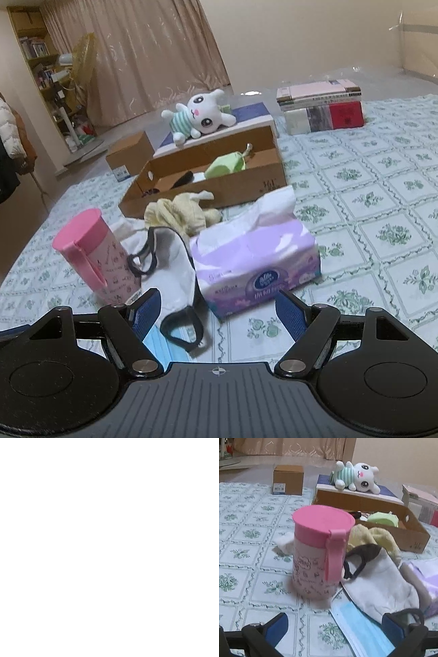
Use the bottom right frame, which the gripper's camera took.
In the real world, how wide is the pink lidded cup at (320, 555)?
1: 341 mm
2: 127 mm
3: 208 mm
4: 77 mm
4
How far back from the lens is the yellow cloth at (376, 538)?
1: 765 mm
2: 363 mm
2
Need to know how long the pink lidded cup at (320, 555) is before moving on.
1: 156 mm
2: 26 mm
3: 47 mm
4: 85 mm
1
